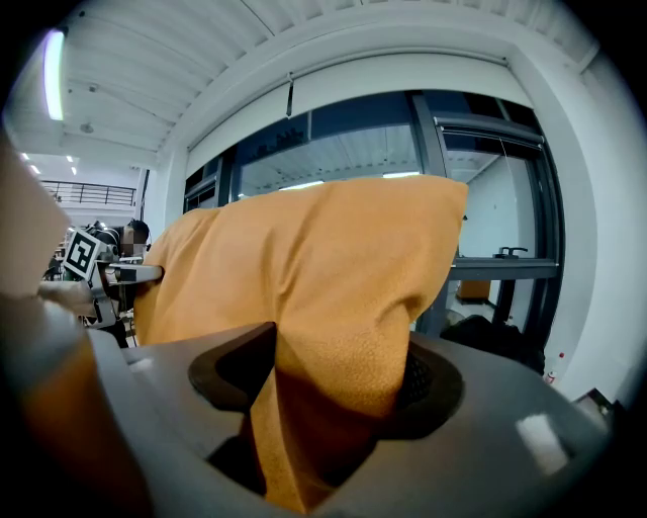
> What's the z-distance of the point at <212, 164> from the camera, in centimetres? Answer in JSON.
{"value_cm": 136.1}
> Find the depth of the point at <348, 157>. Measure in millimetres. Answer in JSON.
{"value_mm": 2630}
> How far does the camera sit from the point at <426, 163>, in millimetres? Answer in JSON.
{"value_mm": 646}
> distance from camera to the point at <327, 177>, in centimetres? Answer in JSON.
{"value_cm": 332.1}
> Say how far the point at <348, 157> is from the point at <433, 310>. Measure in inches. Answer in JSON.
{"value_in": 115.5}
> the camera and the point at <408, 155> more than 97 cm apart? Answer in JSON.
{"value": true}
